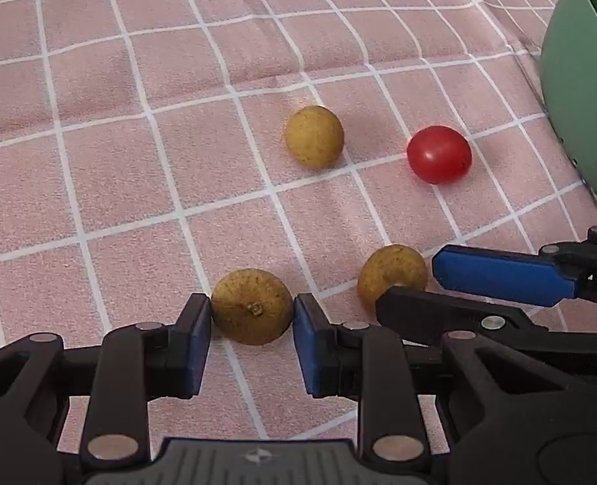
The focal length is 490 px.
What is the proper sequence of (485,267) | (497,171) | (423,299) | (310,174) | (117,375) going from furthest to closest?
(497,171), (310,174), (485,267), (423,299), (117,375)

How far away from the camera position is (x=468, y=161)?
0.677 feet

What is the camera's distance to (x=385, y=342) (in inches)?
4.00

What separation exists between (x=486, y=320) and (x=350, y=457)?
0.084 m

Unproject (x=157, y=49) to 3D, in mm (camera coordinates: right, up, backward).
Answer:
(-63, 86, -200)

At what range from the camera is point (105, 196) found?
17.1cm

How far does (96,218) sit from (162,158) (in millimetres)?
36

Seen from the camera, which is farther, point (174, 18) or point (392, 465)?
point (174, 18)

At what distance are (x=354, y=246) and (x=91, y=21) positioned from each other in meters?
0.158

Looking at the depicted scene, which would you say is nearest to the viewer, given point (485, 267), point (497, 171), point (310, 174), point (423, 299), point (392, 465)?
point (392, 465)

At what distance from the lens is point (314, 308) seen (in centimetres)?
13.5

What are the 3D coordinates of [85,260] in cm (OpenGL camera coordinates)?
(-7.5, -0.7, -16.1)

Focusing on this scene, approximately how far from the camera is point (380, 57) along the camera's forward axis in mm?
240

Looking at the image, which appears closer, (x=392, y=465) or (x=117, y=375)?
(x=392, y=465)

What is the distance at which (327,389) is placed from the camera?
0.107 m

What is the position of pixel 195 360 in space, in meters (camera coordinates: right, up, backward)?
(-0.024, -0.028, -0.112)

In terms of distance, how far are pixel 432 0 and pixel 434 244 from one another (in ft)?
0.563

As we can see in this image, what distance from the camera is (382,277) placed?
177 mm

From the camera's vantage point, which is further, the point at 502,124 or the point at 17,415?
the point at 502,124

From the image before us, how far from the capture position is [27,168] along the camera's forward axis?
164mm

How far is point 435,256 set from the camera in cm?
19.3

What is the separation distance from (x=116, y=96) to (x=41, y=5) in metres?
0.072

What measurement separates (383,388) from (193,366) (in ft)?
0.152
